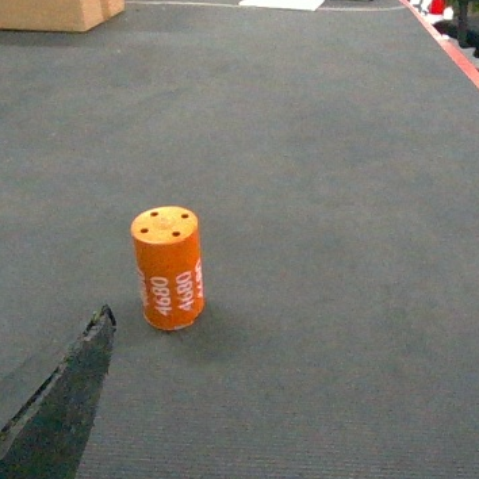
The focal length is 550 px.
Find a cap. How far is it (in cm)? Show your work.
Position in the image: (165, 225)
Opposite edges: (133, 225), (196, 225)
Apparent size = 196 - 133 = 63 px
Physical size ≈ 4.3 cm
Depth = focal length · physical size / apparent size = 550 · 4.3 / 63 = 37.5 cm
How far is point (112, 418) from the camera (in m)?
0.335
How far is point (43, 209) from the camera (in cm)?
54.0
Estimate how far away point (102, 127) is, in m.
0.726
